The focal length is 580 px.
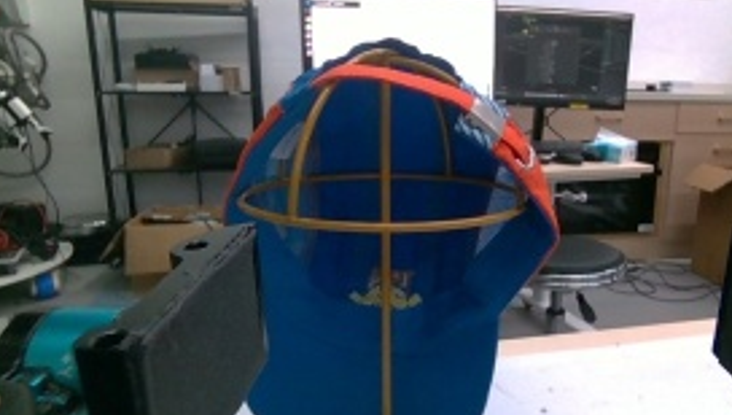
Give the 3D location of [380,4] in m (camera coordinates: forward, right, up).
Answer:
(1.744, 0.049, 0.599)

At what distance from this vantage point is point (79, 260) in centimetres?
293.6

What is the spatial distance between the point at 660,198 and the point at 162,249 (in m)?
2.304

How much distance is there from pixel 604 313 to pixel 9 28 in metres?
2.975

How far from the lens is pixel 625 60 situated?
6.264 ft

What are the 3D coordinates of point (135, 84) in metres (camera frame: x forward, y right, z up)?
(2.856, -1.056, 0.567)

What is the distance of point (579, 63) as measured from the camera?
1.920 m

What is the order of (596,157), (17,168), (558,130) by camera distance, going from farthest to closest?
(17,168) > (558,130) > (596,157)

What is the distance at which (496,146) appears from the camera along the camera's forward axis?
0.264 metres

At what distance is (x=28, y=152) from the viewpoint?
3.056 metres

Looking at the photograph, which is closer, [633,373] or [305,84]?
[305,84]

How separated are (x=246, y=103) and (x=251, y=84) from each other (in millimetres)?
235

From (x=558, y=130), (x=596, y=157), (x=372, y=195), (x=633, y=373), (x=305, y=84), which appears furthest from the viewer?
(x=558, y=130)

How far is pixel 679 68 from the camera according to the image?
320.5 centimetres

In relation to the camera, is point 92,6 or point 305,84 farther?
point 92,6

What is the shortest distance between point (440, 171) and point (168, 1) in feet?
8.886

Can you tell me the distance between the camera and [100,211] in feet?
10.414

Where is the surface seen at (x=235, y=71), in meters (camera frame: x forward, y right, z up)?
(2.986, -0.631, 0.669)

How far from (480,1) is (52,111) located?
2301 millimetres

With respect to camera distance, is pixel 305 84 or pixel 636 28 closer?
pixel 305 84

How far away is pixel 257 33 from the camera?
2881 millimetres

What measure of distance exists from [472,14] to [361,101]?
1580 millimetres

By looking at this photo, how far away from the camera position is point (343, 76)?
0.270 metres
